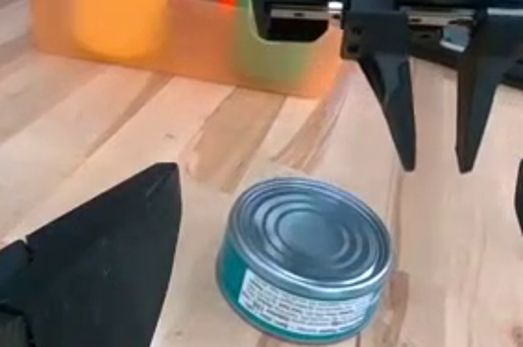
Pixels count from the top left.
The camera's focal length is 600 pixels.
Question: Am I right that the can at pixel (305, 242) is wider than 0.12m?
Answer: nope

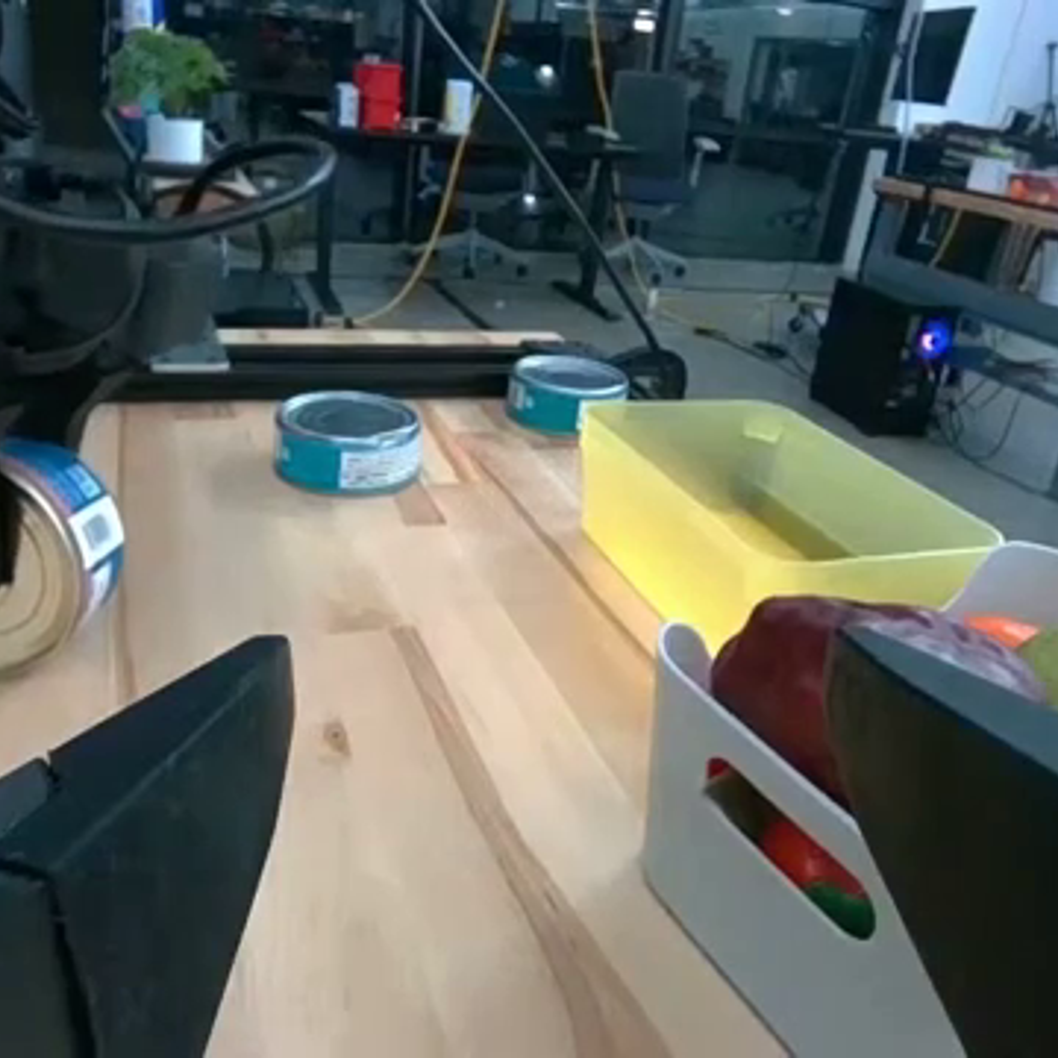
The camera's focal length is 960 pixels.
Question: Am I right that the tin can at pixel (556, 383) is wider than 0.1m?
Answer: nope

